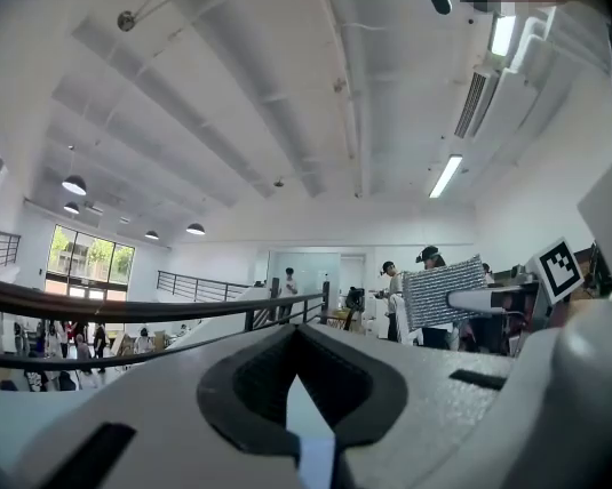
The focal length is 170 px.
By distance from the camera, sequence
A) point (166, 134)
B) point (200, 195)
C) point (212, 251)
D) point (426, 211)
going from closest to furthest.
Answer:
point (166, 134), point (426, 211), point (200, 195), point (212, 251)

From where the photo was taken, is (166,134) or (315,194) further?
(315,194)

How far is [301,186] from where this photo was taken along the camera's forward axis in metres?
4.498

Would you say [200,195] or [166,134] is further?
[200,195]

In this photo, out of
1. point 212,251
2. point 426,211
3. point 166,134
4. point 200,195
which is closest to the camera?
point 166,134

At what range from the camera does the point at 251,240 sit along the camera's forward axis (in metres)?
5.068

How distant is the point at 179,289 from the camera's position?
17.934 ft

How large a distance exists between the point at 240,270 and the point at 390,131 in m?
5.095

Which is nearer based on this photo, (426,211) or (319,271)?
(426,211)

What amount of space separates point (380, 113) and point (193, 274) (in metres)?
6.932

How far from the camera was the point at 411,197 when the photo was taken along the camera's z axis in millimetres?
4021

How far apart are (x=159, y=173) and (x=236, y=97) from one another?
10.083 ft

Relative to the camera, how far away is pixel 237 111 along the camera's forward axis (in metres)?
2.337

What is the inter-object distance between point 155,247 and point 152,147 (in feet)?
15.356

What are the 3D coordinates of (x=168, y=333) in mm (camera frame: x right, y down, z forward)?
(-5128, 3439, 5017)

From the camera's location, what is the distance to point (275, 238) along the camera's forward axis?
489.0 centimetres

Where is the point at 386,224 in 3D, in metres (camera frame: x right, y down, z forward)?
(1.980, -0.485, 4.089)

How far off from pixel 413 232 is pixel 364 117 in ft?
9.478

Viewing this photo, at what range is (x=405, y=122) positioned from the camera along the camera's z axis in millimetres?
2225

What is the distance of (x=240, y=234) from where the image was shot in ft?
17.101

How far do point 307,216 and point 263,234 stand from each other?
55.22 inches

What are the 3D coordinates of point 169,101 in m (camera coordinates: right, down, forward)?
(-2.225, -2.409, 1.845)

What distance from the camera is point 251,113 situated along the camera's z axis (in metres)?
2.380
